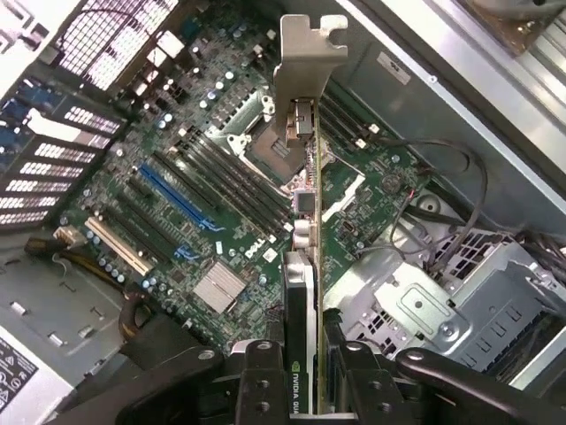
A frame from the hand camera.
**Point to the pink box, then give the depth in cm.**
I'd need a view that shows the pink box, and this one doesn't.

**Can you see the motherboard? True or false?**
True.

